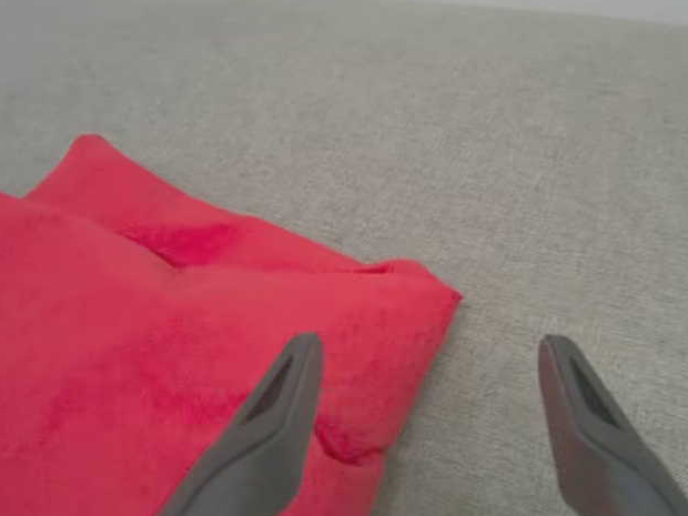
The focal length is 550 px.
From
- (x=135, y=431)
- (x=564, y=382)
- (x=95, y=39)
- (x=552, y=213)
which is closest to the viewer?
(x=564, y=382)

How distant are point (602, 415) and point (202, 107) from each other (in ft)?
0.991

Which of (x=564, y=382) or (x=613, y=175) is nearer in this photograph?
(x=564, y=382)

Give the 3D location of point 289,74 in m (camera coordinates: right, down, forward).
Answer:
(-0.031, -0.109, 0.343)

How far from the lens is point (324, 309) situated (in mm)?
171

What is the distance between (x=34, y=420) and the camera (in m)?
0.173

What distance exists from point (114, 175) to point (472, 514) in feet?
0.680

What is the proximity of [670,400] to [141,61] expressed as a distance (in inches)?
14.93

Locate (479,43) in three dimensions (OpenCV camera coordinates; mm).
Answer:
(83, -130, 333)

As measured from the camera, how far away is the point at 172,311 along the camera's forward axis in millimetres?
181

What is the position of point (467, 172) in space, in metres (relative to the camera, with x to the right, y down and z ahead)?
(0.057, -0.039, 0.249)

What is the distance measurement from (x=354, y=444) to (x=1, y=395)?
11.2 centimetres

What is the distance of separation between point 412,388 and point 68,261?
133mm

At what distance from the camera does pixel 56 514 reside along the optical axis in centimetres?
15.4

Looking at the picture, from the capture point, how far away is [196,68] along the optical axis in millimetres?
371

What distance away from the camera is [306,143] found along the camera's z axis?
11.38 inches

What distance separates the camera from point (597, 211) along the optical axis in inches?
8.55

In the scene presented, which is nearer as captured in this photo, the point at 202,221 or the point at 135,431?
the point at 135,431

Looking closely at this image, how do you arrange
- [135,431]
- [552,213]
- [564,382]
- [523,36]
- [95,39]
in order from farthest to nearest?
1. [95,39]
2. [523,36]
3. [552,213]
4. [135,431]
5. [564,382]

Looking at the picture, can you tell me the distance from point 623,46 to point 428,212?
175mm

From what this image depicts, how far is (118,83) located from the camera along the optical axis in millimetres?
380

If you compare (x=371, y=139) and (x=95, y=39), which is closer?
(x=371, y=139)

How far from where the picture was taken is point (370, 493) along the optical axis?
15.6 centimetres
